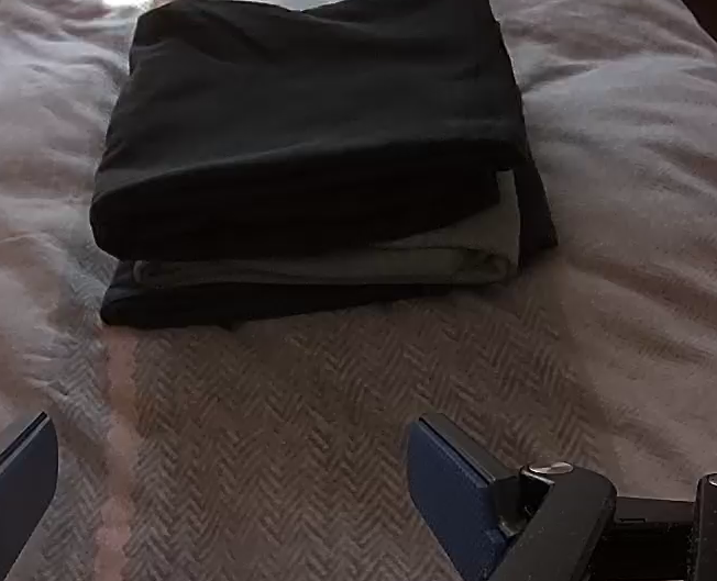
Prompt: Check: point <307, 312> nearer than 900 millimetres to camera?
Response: yes

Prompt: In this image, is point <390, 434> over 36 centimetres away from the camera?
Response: yes

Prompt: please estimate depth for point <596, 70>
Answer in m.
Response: I'd say 0.631 metres.

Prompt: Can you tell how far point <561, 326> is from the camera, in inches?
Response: Roughly 19.7 inches.

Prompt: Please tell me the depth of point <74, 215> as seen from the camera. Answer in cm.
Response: Roughly 63.0 centimetres.

